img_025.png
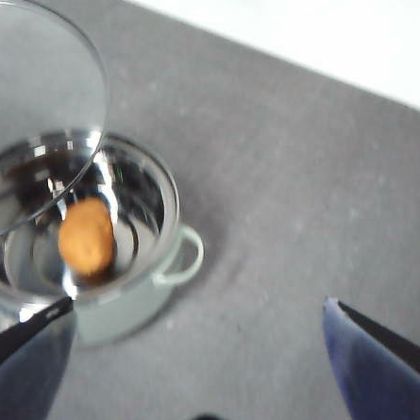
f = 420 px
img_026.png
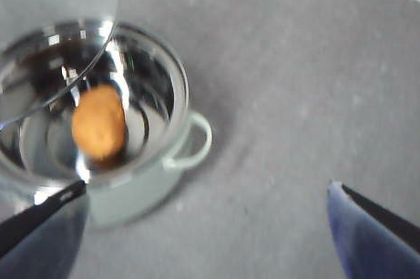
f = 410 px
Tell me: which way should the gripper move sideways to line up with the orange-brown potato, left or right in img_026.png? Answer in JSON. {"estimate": "left"}
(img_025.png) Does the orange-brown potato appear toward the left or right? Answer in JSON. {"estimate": "left"}
